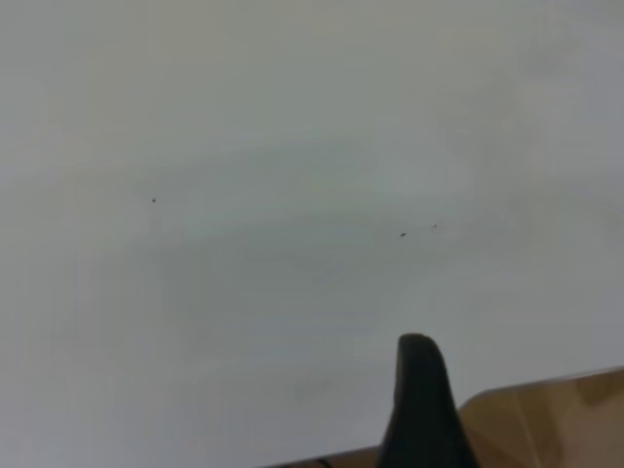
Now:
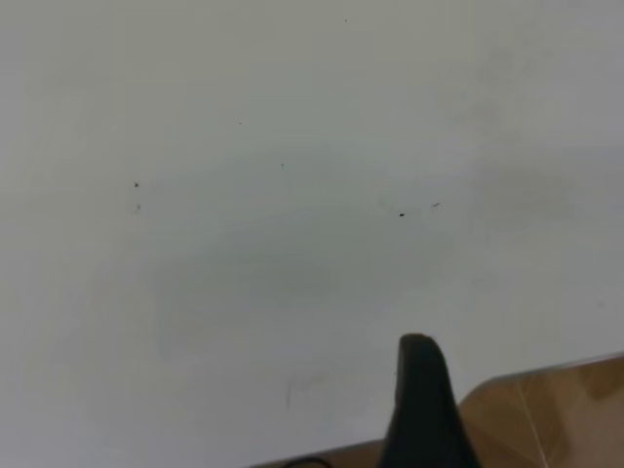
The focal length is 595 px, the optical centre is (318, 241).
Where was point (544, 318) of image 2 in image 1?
[538, 330]
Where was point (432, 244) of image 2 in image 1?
[432, 261]
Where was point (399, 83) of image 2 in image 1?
[398, 108]
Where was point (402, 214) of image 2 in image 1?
[403, 234]
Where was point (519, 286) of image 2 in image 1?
[514, 300]
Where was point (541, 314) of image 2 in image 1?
[535, 326]
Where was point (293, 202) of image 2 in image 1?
[301, 223]
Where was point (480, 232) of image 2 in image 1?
[477, 249]
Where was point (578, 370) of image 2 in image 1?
[570, 378]
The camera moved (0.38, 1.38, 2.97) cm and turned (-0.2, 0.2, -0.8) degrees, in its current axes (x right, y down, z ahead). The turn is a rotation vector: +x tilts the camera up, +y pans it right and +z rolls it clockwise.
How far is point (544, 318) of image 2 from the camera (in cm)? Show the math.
Match in image 1: (538, 330)
Lens distortion: small
Without the rotation = (538, 330) rotated by (0.2, -0.2, 0.8) degrees = (534, 331)
Parallax in y = 331 - 318 = 13 px
Pixels from centre = 331 - 241 = 90 px
Depth = (focal length * move down - pixels from centre * move ahead) / parallax = (595 * 1.38 - 90 * 2.97) / 13 = (821.1 - 267.3) / 13 = 553.8 / 13 = 42.6 cm
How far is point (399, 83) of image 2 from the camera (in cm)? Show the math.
Match in image 1: (398, 108)
Lens distortion: small
Without the rotation = (398, 108) rotated by (0.2, -0.2, 0.8) degrees = (398, 107)
Parallax in y = 107 - 83 = 24 px
Pixels from centre = 107 - 241 = -134 px
Depth = (focal length * move down - pixels from centre * move ahead) / parallax = (595 * 1.38 - (-134) * 2.97) / 24 = (821.1 - (-397.98)) / 24 = 1219.08 / 24 = 50.8 cm
